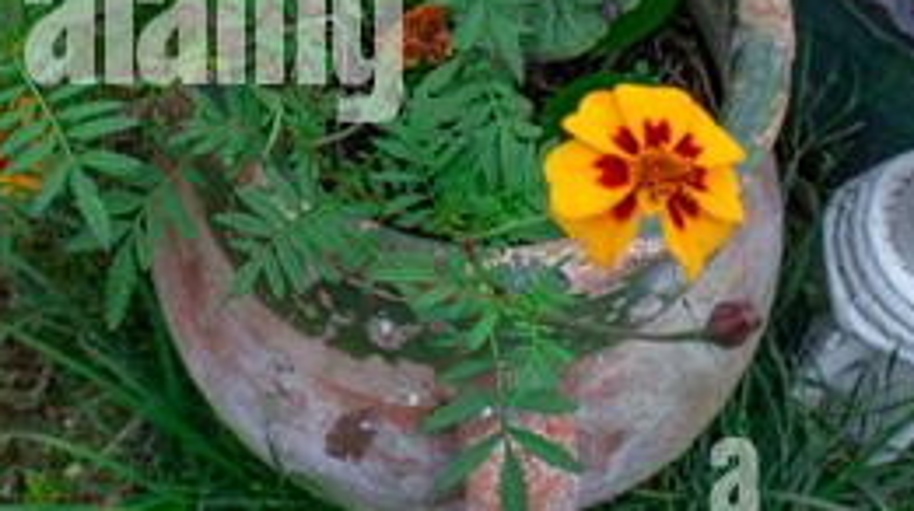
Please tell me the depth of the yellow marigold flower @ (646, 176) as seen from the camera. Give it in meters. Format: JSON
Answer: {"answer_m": 0.612}
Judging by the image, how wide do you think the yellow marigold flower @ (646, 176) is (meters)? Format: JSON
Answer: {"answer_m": 0.045}
